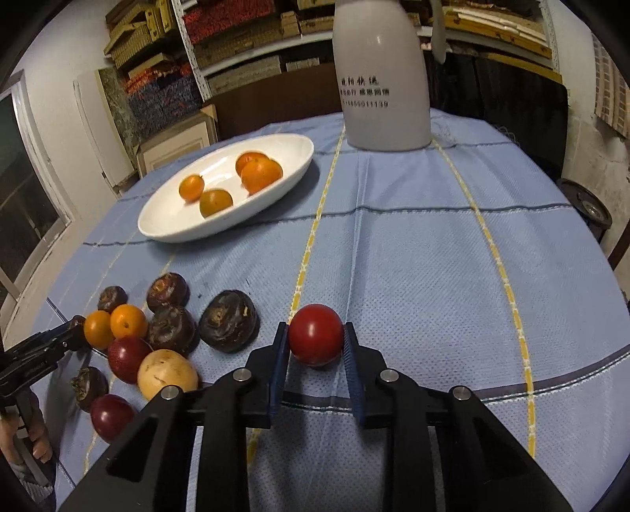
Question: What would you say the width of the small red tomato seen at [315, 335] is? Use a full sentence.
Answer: Measured across, the small red tomato seen at [315, 335] comes to 2.7 centimeters.

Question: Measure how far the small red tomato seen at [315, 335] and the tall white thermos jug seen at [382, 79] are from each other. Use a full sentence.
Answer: The distance of the small red tomato seen at [315, 335] from the tall white thermos jug seen at [382, 79] is about 30.8 centimeters.

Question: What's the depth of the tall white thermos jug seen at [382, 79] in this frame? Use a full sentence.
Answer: The distance between the camera and the tall white thermos jug seen at [382, 79] comes out to 23.0 centimeters.

